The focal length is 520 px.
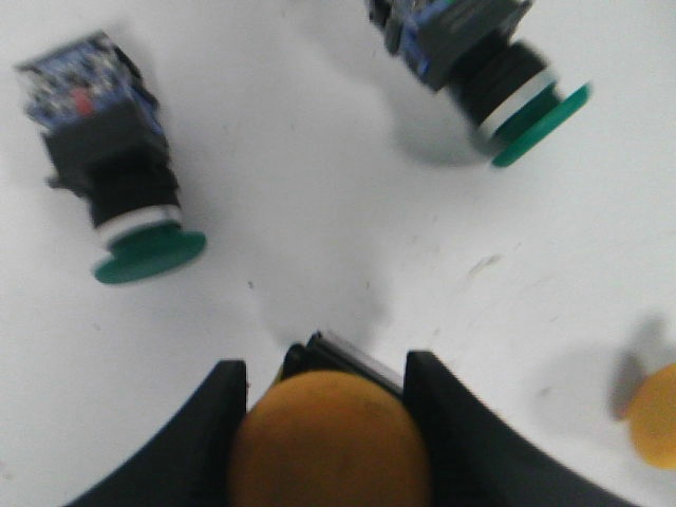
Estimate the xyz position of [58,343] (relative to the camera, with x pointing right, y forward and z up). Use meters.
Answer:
(-0.105, 0.195, -0.043)

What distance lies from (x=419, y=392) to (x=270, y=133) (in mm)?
128

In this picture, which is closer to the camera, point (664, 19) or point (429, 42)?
point (429, 42)

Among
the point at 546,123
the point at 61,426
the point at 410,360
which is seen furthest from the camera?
the point at 61,426

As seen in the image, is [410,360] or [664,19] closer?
[410,360]

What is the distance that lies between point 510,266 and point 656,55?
0.10 m

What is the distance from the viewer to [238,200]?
7.87 inches

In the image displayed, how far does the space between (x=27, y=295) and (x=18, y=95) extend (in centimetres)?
7.5

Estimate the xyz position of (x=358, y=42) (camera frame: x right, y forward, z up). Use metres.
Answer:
(0.008, 0.200, 0.072)

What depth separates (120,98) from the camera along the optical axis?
0.17 metres

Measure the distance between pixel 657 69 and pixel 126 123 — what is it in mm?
197

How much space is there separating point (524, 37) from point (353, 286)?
4.57 inches

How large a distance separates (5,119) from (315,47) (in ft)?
0.39

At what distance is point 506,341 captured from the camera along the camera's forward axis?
20.0cm

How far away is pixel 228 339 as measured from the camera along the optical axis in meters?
0.20

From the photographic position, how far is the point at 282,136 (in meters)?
0.20

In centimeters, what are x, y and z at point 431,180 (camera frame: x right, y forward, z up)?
(3.6, 20.0, 1.9)

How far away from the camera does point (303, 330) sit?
0.653 ft

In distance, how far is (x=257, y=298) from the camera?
19.9cm

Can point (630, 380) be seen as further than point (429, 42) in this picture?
Yes

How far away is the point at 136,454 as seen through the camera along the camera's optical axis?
7.4 centimetres

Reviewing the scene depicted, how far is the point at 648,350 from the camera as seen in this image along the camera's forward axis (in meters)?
0.20

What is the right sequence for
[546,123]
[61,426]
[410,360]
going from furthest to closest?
1. [61,426]
2. [546,123]
3. [410,360]
